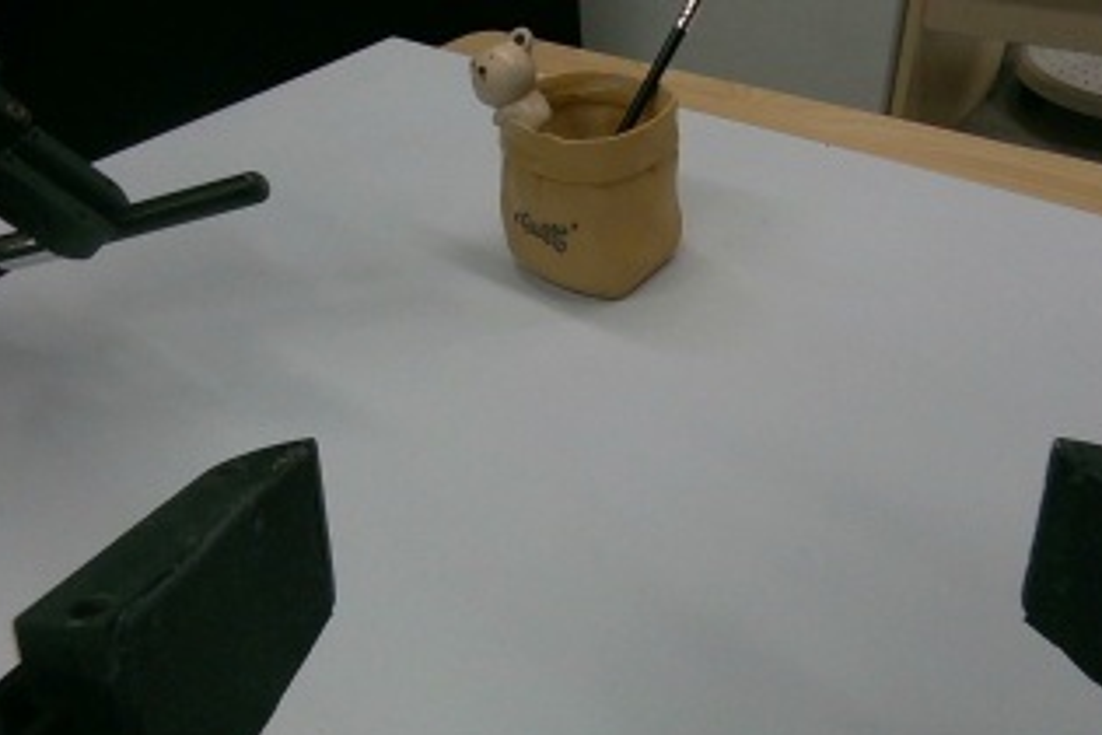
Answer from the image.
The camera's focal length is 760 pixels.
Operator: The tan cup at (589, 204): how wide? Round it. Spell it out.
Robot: eight centimetres
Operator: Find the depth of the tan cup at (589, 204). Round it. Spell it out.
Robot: thirty-two centimetres
